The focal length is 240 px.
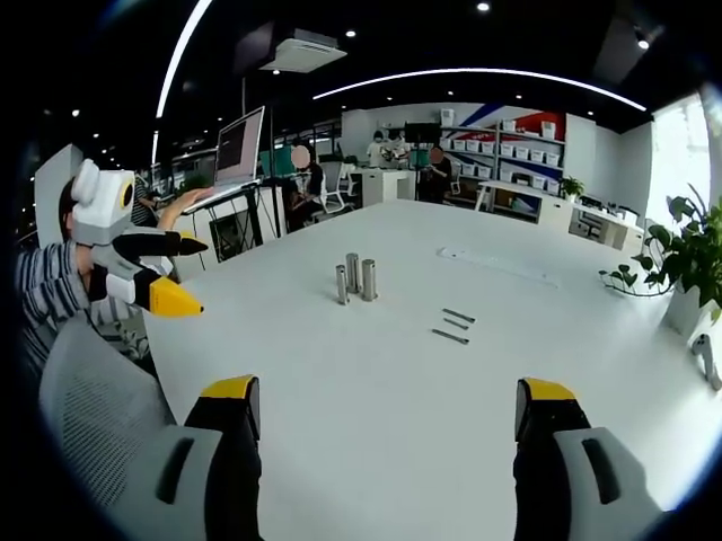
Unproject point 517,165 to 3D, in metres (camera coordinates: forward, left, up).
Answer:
(3.969, -2.953, 2.332)

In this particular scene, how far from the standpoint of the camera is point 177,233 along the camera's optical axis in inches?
8.57

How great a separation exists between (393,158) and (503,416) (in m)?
4.832

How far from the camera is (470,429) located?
0.179 m

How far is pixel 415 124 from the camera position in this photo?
3.417 m

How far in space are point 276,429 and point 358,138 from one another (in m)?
6.249

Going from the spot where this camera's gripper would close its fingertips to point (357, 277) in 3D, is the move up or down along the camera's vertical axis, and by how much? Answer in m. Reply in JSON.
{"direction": "up", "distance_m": 0.059}

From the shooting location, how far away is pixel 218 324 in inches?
12.41

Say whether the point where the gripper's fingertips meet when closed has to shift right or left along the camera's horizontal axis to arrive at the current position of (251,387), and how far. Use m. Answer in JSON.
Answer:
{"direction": "left", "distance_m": 0.059}

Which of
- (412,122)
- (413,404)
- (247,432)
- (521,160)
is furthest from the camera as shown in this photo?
(412,122)

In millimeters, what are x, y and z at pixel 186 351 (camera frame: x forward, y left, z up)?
(253, 276, -109)

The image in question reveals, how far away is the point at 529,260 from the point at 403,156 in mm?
4337

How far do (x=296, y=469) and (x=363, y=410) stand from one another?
9.0cm

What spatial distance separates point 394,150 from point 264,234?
11.185 feet

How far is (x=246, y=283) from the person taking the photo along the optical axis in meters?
0.431

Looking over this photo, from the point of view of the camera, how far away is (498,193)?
14.251 ft

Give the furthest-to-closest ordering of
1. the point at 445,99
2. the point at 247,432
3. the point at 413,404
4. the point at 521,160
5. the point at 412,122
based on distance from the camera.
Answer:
the point at 412,122 → the point at 445,99 → the point at 521,160 → the point at 413,404 → the point at 247,432

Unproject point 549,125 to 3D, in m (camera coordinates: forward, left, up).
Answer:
(3.158, -3.567, 3.098)

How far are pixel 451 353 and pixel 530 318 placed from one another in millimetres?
165

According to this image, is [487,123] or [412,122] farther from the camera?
[412,122]

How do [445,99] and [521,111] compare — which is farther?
[445,99]

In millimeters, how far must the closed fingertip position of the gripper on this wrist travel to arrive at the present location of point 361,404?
112

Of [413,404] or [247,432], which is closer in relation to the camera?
[247,432]

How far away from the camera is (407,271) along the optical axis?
18.63 inches

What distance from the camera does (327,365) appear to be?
0.259 meters

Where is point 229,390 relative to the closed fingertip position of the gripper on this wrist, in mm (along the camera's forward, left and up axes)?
(-46, 67, 12)

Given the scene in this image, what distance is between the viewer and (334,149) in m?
5.432
